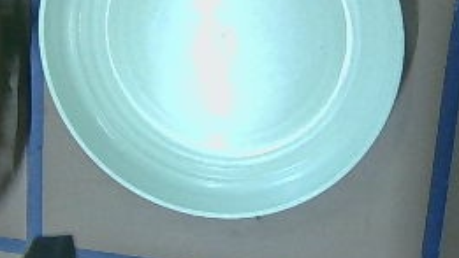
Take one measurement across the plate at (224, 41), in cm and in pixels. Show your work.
True size ≈ 19.5 cm
Edge pixels: (39, 35), (403, 35)
Size in the image = 403 - 39 = 364 px
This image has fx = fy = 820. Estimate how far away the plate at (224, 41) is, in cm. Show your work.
Depth = focal length * true size / size in the image = 820 * 19.5 / 364 = 43.9 cm
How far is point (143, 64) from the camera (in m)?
0.461
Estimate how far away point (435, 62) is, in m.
0.444
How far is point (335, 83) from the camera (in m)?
0.445
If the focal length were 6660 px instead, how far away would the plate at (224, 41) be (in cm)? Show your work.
Depth = focal length * true size / size in the image = 6660 * 19.5 / 364 = 356.8 cm
